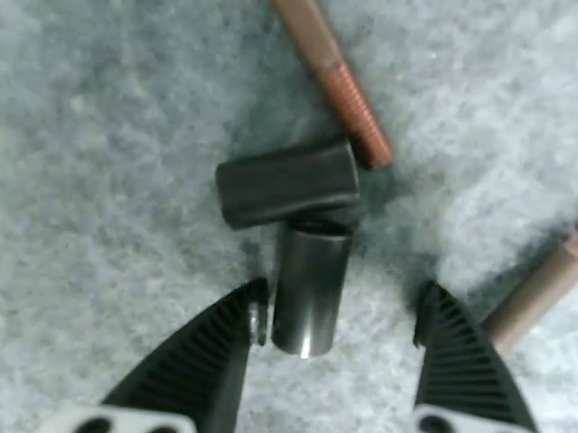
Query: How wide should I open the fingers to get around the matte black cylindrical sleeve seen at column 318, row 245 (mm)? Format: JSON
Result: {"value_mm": 17}
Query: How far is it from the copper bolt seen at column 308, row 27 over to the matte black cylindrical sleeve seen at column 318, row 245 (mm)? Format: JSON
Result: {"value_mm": 52}
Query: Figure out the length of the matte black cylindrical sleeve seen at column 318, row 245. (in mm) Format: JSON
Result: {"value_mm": 36}
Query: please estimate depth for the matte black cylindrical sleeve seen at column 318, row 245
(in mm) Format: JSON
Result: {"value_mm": 100}
